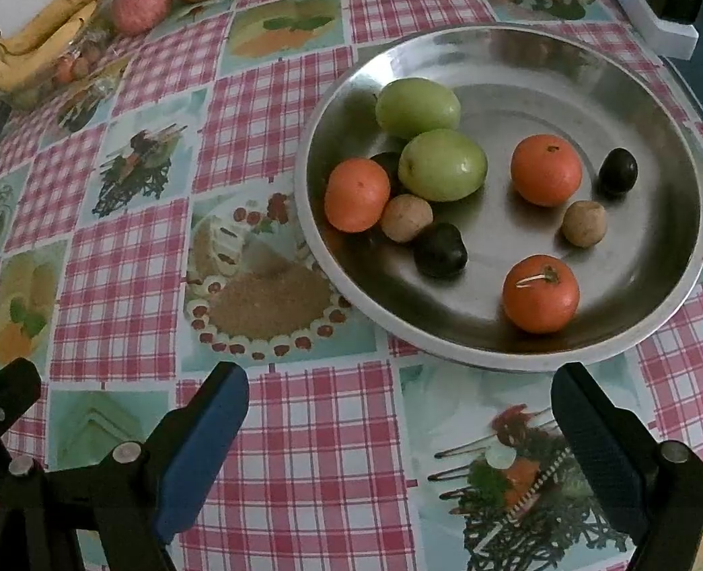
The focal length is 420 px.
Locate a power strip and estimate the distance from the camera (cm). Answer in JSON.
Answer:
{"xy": [671, 35], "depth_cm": 21.6}

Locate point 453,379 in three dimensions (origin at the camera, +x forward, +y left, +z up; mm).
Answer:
(187, -47, -45)

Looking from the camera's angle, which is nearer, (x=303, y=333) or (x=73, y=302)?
(x=303, y=333)

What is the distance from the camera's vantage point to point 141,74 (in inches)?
13.64

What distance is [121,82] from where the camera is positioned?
35.2cm

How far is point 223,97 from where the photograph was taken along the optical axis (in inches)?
11.80

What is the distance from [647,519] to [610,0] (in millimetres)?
432

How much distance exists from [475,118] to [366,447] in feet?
0.67

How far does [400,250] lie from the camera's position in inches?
8.47

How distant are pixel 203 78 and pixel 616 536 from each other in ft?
1.41

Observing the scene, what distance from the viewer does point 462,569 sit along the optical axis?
14.6 cm

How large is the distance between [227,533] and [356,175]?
0.622 feet

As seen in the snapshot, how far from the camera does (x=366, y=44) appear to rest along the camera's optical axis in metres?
0.29

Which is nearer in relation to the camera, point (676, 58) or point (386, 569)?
point (386, 569)

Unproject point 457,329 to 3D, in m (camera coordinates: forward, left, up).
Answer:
(0.183, -0.048, -0.021)

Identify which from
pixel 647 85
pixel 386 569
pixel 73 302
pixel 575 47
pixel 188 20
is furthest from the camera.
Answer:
pixel 188 20

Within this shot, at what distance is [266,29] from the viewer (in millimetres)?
325

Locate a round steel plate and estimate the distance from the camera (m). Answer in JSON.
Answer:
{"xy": [654, 108], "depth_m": 0.185}

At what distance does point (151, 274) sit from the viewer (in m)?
0.25
